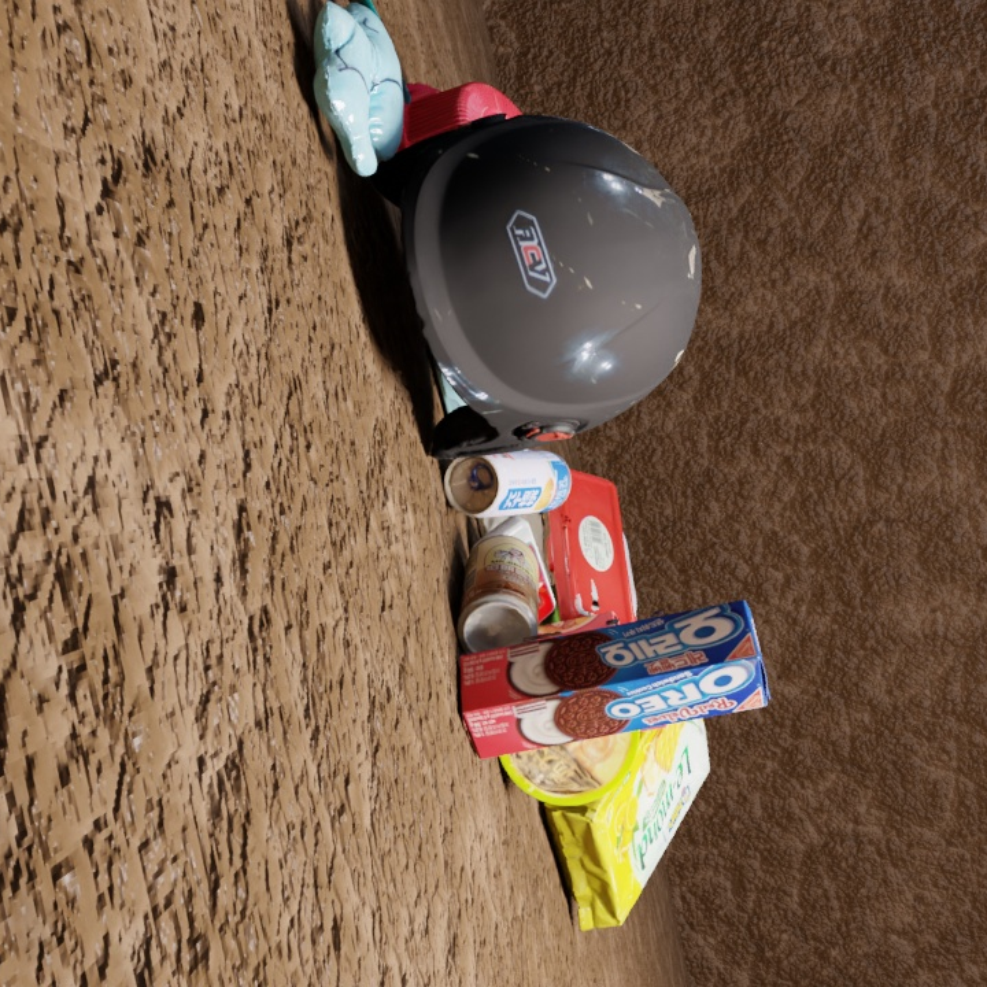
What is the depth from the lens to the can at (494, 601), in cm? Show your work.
Edges: (496, 534), (496, 648)
True size parallel to the image plane: about 8.6 cm
Size in the image = 648 - 534 = 114 px
Focal length: about 1260 px
Depth = focal length * true size / size in the image = 1260 * 8.6 / 114 = 95.1 cm
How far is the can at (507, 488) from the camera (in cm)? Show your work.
Edges: (444, 491), (570, 476)
True size parallel to the image plane: about 10.4 cm
Size in the image = sqrt((570 - 444)^2 + (491 - 476)^2) = 127 px
Depth = focal length * true size / size in the image = 1260 * 10.4 / 127 = 103.2 cm
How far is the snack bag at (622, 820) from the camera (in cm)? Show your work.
Edges: (699, 722), (580, 930)
True size parallel to the image plane: about 23.3 cm
Size in the image = sqrt((699 - 580)^2 + (930 - 722)^2) = 240 px
Depth = focal length * true size / size in the image = 1260 * 23.3 / 240 = 122.3 cm
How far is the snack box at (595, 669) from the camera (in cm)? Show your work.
Edges: (460, 708), (760, 651)
True size parallel to the image plane: about 21.0 cm
Size in the image = sqrt((760 - 460)^2 + (708 - 651)^2) = 305 px
Depth = focal length * true size / size in the image = 1260 * 21.0 / 305 = 86.8 cm
